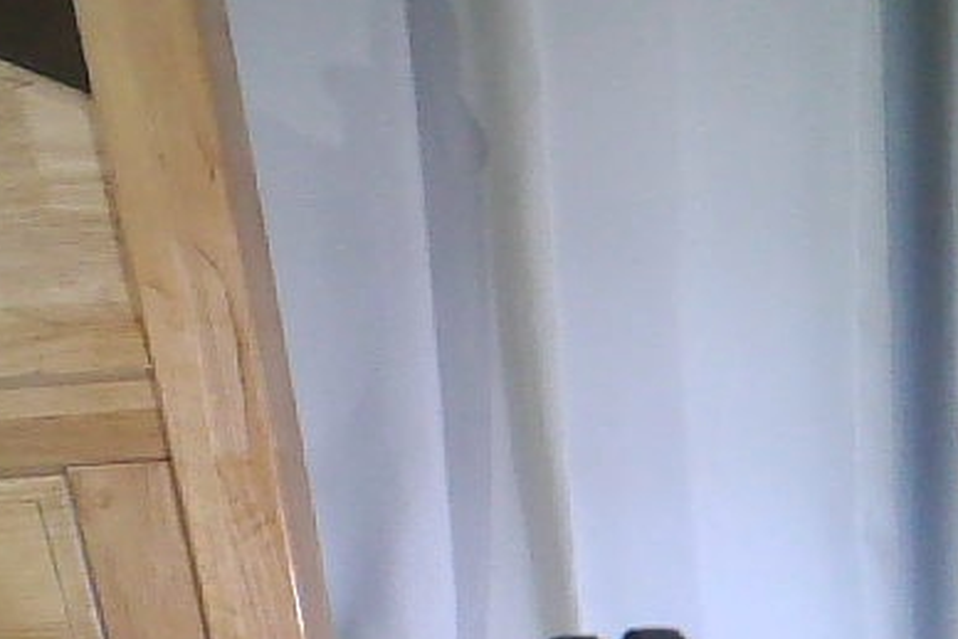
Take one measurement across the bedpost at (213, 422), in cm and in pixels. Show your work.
Physical size ≈ 7.1 cm
Opposite edges: (165, 432), (291, 408)
Size in pixels = √((291 − 165)² + (432 − 408)²) = 128 px
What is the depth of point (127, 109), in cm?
63.1
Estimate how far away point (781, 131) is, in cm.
77.3
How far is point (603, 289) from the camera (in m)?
0.771
